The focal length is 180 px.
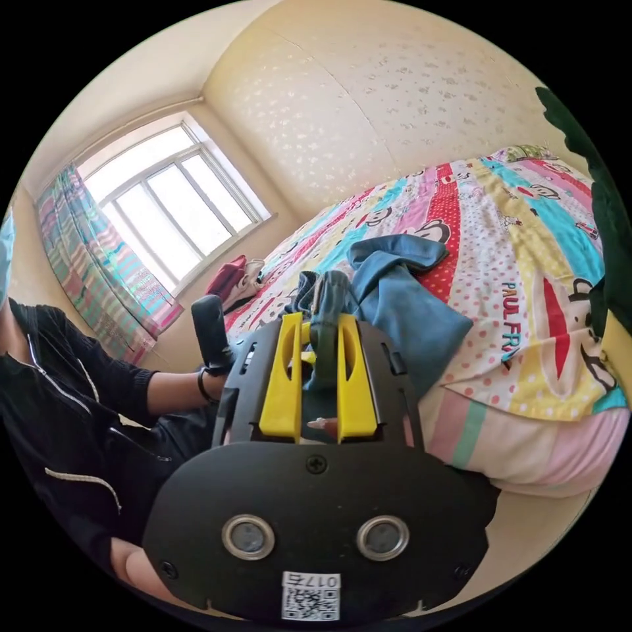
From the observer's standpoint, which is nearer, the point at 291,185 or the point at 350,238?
the point at 350,238

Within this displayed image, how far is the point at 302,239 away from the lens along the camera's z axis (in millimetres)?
1290

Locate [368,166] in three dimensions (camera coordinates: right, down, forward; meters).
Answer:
(0.470, -1.426, 1.293)

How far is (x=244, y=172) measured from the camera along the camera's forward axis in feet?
5.64

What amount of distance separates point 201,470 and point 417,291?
0.28 meters

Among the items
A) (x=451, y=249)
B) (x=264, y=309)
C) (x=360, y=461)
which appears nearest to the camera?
(x=360, y=461)

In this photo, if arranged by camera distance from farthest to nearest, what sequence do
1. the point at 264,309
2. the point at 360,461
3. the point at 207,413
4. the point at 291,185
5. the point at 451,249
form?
the point at 291,185 > the point at 264,309 > the point at 207,413 > the point at 451,249 > the point at 360,461

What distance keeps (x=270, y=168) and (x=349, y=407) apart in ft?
8.72

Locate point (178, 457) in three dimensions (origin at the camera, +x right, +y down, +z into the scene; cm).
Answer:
(-34.2, 33.0, 30.0)

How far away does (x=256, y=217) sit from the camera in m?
2.05

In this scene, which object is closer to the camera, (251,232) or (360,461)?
(360,461)

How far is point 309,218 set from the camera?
2.14m

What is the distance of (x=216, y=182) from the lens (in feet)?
5.68

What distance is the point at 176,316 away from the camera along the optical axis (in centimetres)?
139.2

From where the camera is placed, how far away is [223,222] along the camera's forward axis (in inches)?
71.68

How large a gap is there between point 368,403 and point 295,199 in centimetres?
252.3

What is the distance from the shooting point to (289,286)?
674 millimetres

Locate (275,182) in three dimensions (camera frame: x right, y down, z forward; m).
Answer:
(-0.536, -1.786, 1.922)

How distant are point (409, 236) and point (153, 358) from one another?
2.04m

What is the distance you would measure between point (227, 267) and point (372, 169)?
1.55 meters

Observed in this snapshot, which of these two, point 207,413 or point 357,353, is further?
point 207,413

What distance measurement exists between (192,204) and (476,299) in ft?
8.35

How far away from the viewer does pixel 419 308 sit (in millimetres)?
214
